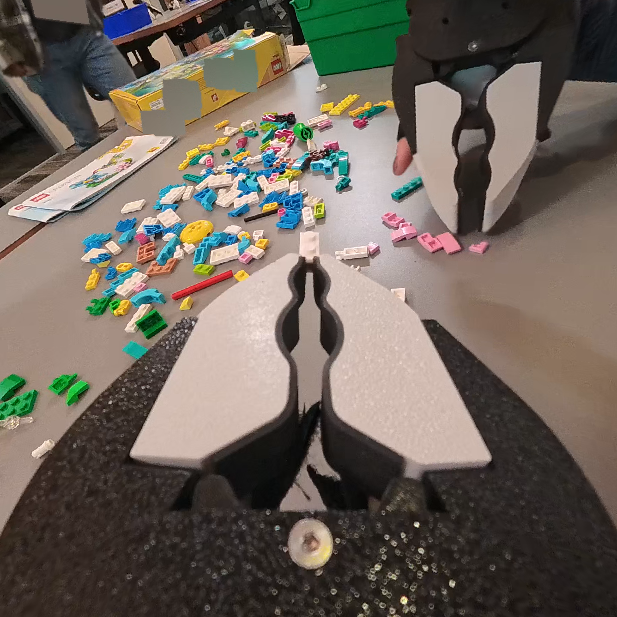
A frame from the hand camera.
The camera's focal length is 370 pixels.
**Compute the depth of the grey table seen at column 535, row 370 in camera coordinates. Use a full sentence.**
As far as I can tell, the grey table seen at column 535, row 370 is 16.8 cm from the camera.

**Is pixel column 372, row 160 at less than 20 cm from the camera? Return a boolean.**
false

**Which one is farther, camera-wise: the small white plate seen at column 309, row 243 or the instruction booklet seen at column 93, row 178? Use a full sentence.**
Measured from the camera, the farther of the small white plate seen at column 309, row 243 and the instruction booklet seen at column 93, row 178 is the instruction booklet.

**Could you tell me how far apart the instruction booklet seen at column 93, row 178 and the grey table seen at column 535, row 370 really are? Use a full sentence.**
The distance separating the instruction booklet seen at column 93, row 178 and the grey table seen at column 535, row 370 is roughly 56.3 cm.

